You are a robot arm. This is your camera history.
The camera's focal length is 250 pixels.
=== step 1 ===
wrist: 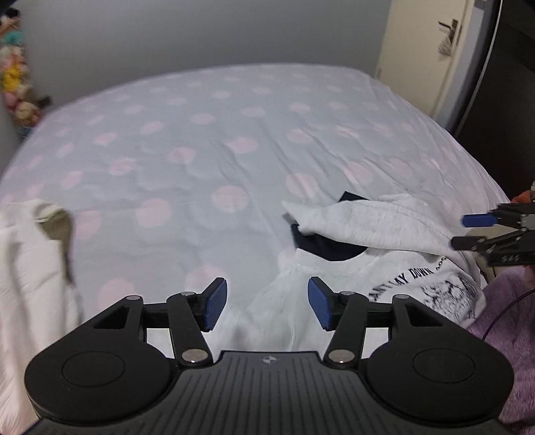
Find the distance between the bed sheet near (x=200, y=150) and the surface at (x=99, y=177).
~28.5 cm
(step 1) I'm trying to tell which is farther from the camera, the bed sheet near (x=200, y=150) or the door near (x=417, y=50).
the door
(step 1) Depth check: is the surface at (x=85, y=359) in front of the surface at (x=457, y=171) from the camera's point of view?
yes
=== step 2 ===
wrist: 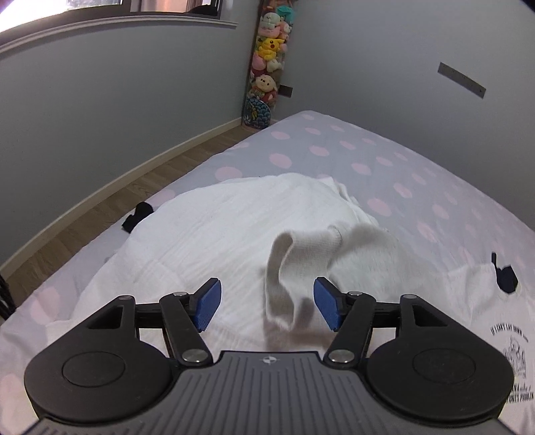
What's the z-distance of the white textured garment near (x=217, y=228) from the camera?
~25.4 cm
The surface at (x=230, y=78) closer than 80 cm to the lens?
no
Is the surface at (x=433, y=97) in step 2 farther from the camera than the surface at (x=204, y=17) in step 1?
yes
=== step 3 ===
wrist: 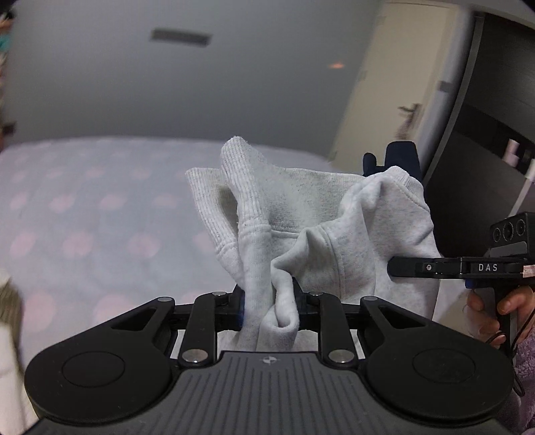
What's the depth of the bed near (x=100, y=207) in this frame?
~51.0 cm
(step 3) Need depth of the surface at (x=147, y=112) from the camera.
~145.0 cm
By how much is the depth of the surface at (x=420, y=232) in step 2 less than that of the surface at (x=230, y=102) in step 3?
109.2 cm
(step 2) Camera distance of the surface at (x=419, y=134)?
~151.1 cm
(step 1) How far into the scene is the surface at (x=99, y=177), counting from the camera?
~53.6 cm
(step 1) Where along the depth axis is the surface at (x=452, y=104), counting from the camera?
~130.9 cm
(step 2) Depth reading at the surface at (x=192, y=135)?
~167.0 cm
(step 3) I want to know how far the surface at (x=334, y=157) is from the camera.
~225.4 cm
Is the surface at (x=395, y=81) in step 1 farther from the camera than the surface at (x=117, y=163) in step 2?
yes
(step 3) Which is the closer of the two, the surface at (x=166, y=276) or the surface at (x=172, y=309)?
the surface at (x=172, y=309)
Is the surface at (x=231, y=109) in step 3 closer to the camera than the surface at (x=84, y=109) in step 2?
no
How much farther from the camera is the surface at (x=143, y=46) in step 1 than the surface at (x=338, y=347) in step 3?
110.3 cm
